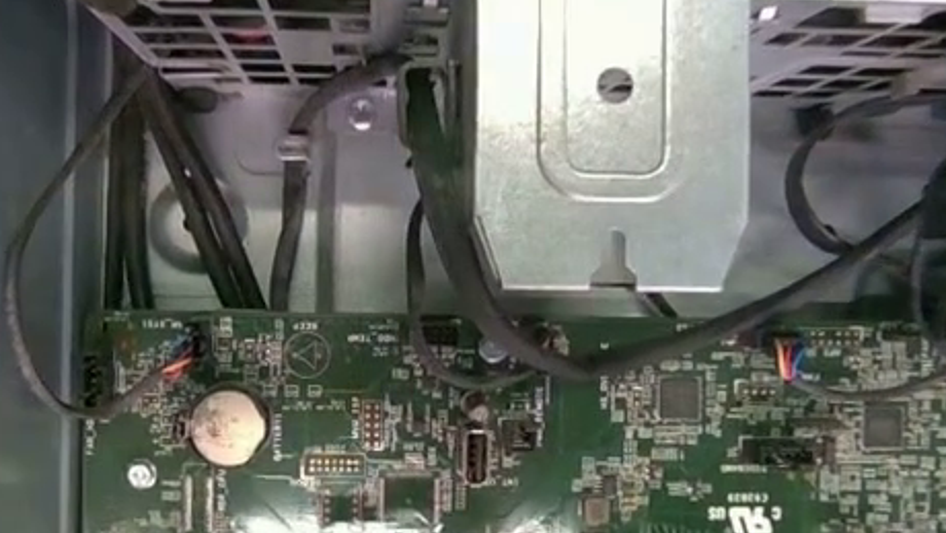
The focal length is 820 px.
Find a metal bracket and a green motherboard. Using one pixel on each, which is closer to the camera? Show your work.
Metal bracket: at (613, 52), depth ≈ 14.2 cm
Green motherboard: at (681, 490), depth ≈ 22.6 cm
Depths: 14.2 < 22.6
Answer: metal bracket
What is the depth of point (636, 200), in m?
0.142
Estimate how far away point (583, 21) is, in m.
0.142
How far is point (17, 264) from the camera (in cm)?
18.1
